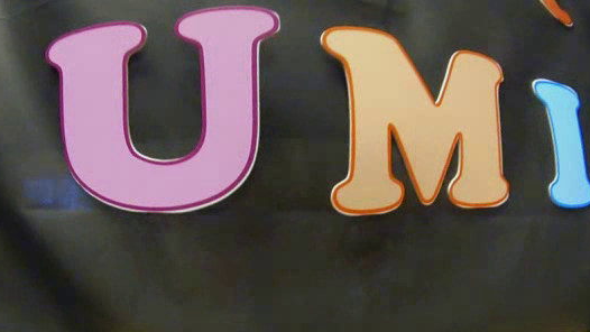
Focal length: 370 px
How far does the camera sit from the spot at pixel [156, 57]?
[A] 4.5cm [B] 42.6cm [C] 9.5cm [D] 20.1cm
[B]
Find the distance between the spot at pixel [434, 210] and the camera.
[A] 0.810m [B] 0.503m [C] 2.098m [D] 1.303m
[B]
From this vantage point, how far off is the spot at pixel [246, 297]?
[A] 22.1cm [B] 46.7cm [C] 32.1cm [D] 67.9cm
[B]
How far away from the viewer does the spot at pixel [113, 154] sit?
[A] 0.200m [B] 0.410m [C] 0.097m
[B]
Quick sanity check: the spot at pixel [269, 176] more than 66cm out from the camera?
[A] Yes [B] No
[B]
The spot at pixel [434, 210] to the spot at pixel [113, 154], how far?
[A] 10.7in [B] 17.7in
[B]
